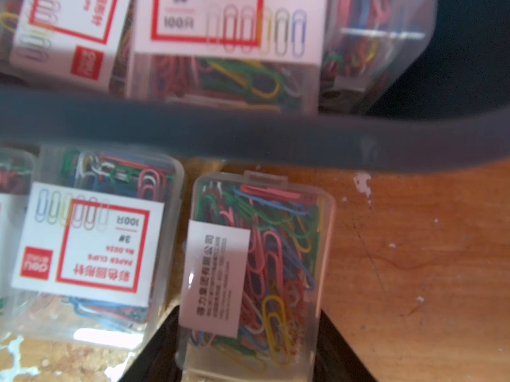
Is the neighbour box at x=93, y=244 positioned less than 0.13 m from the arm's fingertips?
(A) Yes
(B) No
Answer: A
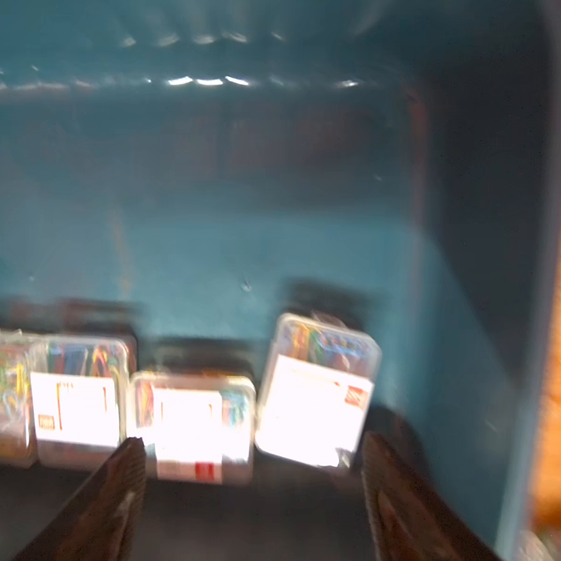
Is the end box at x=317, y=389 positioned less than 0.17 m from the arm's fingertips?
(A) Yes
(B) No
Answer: A
